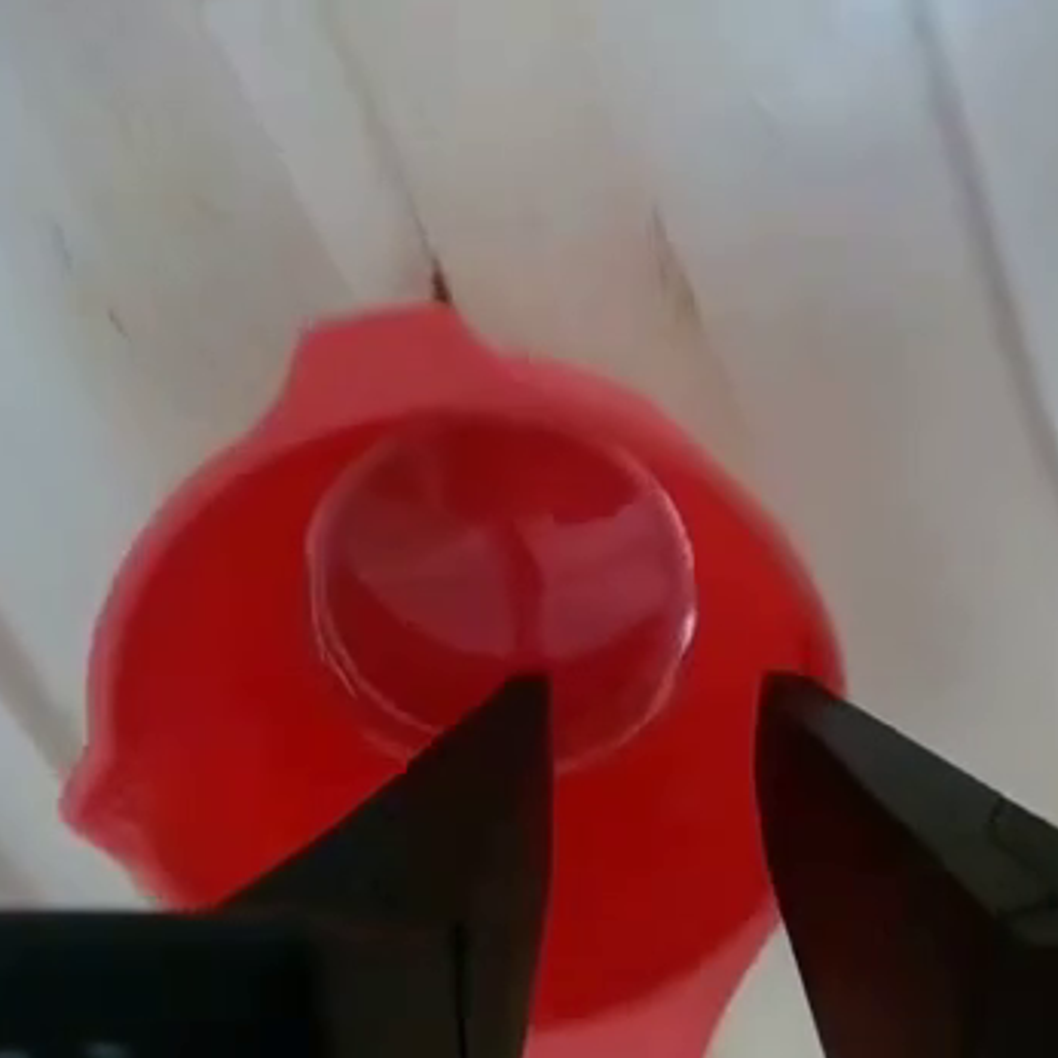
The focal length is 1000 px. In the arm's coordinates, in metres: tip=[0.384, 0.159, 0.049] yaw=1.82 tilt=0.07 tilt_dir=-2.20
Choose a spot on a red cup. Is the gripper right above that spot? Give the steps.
Red cup: pixel (463, 527)
Where the gripper would land: (652, 593)
Offset right in the picture ≈ -0.027 m
Offset up in the picture ≈ 0.010 m
Picture right, in the arm's axes = (cos(yaw), sin(yaw)) = (cos(1.82), sin(1.82)) = (-0.247, 0.969)
Picture up, in the arm's axes = (-sin(yaw), cos(yaw)) = (-0.969, -0.247)
Move = offset right × picture right + offset up × picture up = -0.027 × (-0.247, 0.969) + 0.010 × (-0.969, -0.247) = (-0.003, -0.029) m
New position = tip + move = (0.384, 0.159) + (-0.003, -0.029) = (0.381, 0.130) m
Distance to move = √((-0.003)² + (-0.029)²) = 0.029 m
Lined up (within 0.02 m)? 0.029 ≥ 0.02, so no
